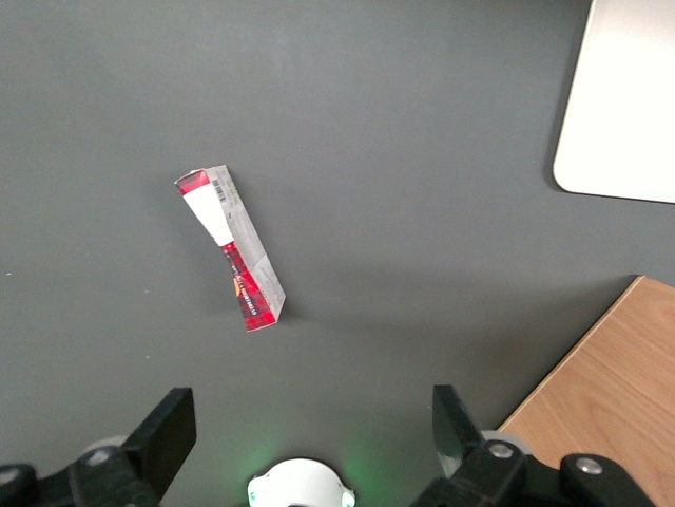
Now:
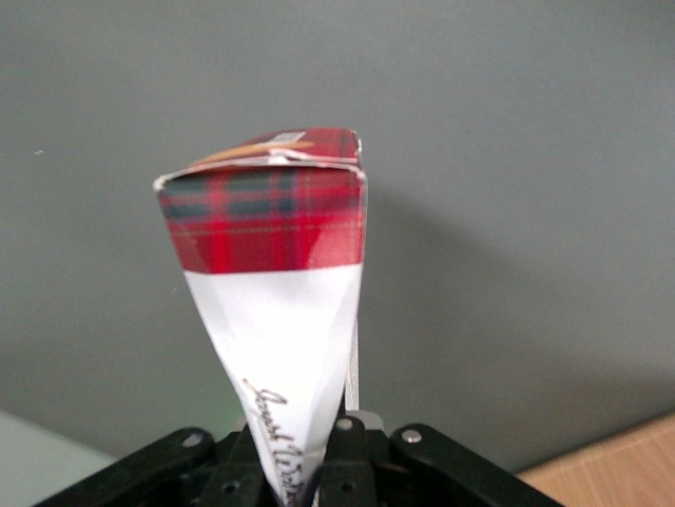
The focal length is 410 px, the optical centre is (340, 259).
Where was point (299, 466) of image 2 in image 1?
moved
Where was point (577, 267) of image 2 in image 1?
[456, 224]
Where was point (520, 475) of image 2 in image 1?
[499, 426]
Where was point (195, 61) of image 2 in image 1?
[111, 165]
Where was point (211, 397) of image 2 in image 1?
[208, 446]
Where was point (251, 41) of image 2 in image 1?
[147, 137]
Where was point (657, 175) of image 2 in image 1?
[477, 135]
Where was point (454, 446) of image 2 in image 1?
on the gripper
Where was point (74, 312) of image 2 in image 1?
[68, 405]
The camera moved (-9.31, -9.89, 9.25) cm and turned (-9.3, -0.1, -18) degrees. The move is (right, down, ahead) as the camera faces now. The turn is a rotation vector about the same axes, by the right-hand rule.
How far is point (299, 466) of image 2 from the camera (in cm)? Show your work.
Same point in image 1: it moved, so can't triangulate
Depth by eye ~ 10.6 cm
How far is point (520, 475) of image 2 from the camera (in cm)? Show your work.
Same point in image 1: (499, 426)
Lens distortion: small
Corrected for the turn = (499, 426) rotated by (9.3, 0.1, 18) degrees = (445, 391)
Parallax in y = 391 - 475 = -84 px
Pixels from centre = 391 - 259 = 132 px
Depth = (focal length * move down - pixels from centre * move ahead) / parallax = (410 * (-9.89) - 132 * 9.25) / (-84) = (-4054.9 - 1221) / (-84) = -5275.9 / (-84) = 62.8 cm
